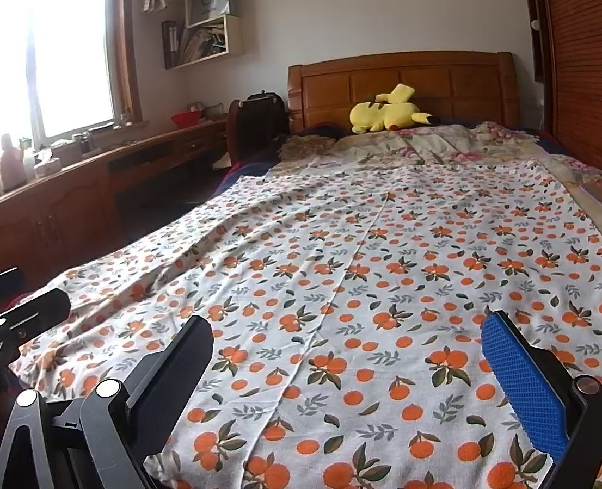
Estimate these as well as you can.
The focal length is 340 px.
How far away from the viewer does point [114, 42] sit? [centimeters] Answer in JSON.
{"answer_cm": 168.8}

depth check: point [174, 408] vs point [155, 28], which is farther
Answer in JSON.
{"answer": "point [155, 28]"}

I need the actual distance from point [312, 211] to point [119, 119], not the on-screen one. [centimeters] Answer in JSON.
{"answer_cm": 171.7}

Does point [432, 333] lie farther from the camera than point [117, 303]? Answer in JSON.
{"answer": false}

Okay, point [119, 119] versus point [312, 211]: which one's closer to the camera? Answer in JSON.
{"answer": "point [312, 211]"}

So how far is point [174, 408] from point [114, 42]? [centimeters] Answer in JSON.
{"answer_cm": 244.6}

